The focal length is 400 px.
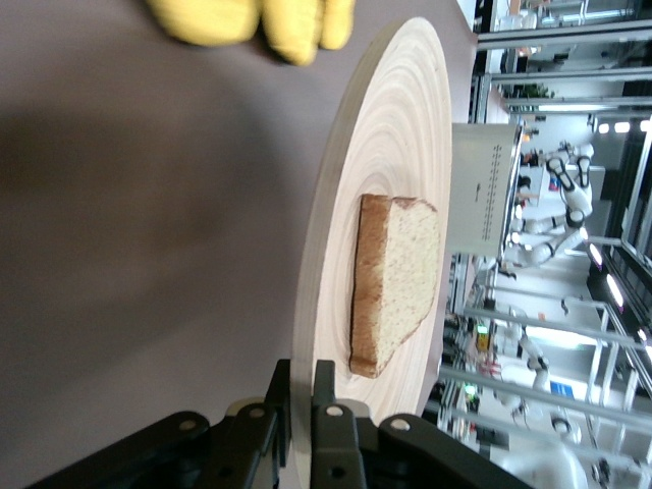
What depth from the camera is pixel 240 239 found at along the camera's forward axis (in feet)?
0.97

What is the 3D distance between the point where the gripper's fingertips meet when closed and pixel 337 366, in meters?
0.07

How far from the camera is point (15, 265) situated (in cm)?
16.2

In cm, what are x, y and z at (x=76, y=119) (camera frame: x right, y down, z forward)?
(-11.4, -5.8, 17.7)

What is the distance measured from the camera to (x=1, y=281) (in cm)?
15.8

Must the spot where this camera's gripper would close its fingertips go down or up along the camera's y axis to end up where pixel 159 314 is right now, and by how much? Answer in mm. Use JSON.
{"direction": "up", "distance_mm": 23}

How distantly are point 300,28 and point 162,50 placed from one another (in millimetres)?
113

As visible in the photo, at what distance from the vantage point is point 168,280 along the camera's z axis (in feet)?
0.78

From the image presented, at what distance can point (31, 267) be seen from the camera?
6.59 inches

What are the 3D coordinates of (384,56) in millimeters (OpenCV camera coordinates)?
(24, -83, 170)

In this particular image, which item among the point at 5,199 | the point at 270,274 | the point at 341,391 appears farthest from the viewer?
the point at 270,274

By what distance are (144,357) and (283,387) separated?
0.13 meters

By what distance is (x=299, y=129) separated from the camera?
13.90 inches

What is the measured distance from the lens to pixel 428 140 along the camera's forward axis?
294 millimetres

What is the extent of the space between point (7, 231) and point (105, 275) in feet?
0.16

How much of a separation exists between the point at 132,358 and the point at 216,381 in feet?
0.28

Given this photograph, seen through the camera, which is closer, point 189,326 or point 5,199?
point 5,199

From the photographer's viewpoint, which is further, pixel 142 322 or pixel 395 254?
pixel 395 254

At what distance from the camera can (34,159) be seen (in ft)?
0.54

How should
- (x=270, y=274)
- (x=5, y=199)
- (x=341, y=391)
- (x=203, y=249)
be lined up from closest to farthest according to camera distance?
(x=5, y=199)
(x=341, y=391)
(x=203, y=249)
(x=270, y=274)

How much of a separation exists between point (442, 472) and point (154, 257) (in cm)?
19.1

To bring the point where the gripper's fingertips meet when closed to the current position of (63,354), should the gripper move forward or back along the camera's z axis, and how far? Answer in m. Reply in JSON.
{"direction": "forward", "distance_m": 0.021}

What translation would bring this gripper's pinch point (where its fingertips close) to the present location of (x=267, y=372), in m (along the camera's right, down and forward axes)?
(-0.045, 0.049, 0.191)

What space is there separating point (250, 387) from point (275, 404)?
0.741 ft

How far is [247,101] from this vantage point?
28.3 centimetres

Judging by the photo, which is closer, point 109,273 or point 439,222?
point 109,273

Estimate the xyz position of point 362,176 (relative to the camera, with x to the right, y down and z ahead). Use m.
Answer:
(0.019, -0.041, 0.223)
